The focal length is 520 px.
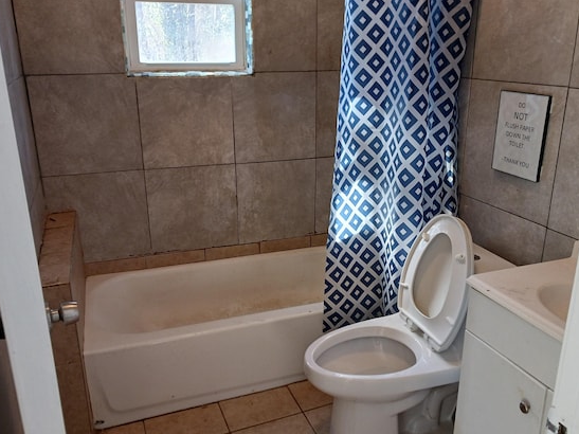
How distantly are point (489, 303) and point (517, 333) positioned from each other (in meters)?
0.12

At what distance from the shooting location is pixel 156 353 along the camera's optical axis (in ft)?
6.92

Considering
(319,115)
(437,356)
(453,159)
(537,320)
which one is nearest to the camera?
(537,320)

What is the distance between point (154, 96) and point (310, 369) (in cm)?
140

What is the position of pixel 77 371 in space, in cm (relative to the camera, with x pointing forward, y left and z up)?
(193, 77, -56)

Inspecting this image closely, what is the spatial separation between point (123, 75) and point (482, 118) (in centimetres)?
156

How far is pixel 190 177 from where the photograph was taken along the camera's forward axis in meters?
2.56

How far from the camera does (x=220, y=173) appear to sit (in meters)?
2.60

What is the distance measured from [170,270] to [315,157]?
94 cm

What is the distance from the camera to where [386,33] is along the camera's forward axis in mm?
1997

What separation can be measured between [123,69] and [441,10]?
1.37 meters

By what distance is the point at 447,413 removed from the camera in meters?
2.03

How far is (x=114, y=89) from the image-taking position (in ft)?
7.68

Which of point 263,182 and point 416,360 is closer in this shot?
point 416,360

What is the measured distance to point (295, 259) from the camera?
286 centimetres

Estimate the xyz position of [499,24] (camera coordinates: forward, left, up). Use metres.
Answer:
(2.00, -0.81, 0.74)

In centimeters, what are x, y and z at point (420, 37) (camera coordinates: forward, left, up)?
(201, -51, 69)

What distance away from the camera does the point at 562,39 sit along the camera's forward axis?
174 cm

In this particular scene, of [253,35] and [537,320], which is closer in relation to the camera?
[537,320]

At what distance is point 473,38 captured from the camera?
2132mm

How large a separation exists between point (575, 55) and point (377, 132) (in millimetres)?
745

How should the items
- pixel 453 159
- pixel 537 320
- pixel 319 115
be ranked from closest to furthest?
pixel 537 320, pixel 453 159, pixel 319 115

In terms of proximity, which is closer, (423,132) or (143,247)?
(423,132)
